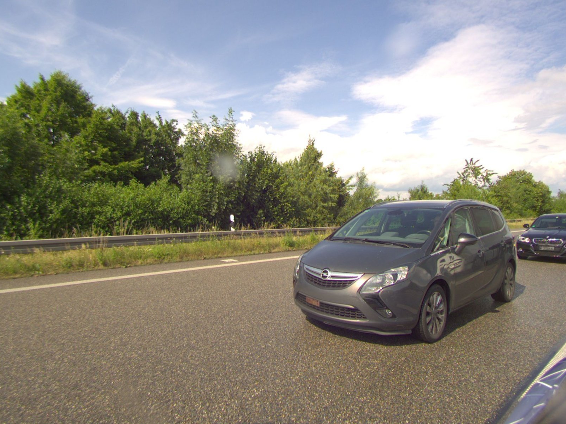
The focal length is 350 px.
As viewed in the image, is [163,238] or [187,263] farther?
[163,238]

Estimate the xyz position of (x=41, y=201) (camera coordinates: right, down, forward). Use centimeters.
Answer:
(-768, -33, 1079)

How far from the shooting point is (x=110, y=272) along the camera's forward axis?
27.0 feet

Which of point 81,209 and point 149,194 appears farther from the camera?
point 149,194

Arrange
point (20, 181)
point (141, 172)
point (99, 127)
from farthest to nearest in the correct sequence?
point (141, 172) → point (99, 127) → point (20, 181)

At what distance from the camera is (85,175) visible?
1562 cm

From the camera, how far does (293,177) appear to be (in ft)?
79.2

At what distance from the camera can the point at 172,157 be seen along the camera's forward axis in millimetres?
21686

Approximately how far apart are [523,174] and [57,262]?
67.5 meters

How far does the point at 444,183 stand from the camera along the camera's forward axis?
53.1 m

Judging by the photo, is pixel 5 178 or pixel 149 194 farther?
pixel 149 194

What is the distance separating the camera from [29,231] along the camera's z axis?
10255 millimetres

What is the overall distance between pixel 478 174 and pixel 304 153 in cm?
3716

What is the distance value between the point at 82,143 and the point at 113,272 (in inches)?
401

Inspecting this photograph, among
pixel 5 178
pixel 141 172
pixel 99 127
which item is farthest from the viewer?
pixel 141 172

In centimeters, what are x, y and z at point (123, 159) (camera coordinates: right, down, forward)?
(-889, -284, 1916)

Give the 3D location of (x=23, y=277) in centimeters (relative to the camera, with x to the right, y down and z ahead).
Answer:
(-569, 139, 744)

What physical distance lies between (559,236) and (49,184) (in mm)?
15692

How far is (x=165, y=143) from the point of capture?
22910 millimetres

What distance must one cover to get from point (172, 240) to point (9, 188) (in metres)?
5.26

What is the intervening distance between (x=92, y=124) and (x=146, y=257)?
1016 centimetres

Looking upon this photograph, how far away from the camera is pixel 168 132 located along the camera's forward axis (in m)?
21.9

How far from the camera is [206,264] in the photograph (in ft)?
31.1
